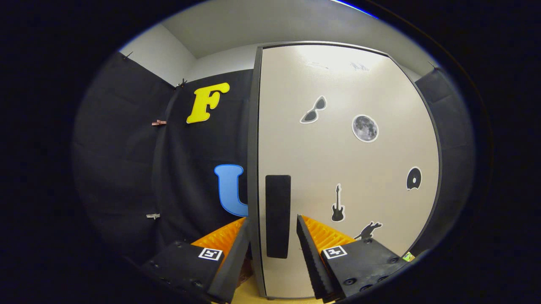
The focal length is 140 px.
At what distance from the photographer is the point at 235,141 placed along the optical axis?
64.4 cm

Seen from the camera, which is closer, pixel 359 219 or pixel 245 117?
pixel 359 219

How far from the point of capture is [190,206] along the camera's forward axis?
0.613 metres

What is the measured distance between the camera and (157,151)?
25.60 inches

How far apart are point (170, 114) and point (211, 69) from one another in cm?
57.2

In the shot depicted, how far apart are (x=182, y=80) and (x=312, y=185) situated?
51.20 inches

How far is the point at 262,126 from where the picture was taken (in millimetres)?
207

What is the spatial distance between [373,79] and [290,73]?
0.572 feet

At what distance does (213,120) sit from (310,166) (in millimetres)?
656

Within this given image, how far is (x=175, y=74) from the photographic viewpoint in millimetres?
795

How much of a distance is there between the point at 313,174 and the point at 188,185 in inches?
27.61

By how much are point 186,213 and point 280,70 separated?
33.83 inches

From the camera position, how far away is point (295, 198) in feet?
0.595

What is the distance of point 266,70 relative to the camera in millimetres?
226

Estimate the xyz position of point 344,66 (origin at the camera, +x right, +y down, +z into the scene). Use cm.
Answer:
(15.1, -20.6, 19.2)

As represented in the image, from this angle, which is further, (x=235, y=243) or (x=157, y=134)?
(x=157, y=134)

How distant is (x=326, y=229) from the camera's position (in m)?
0.100

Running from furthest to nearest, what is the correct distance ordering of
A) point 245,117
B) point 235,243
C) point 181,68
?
point 181,68, point 245,117, point 235,243

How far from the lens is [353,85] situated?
0.603 ft

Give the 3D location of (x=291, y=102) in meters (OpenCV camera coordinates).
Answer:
(0.032, -0.098, 0.204)

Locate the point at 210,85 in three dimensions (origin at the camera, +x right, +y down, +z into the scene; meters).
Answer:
(-0.401, -0.519, 0.723)

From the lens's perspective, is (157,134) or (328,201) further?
(157,134)

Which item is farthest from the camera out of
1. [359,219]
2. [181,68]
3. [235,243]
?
[181,68]
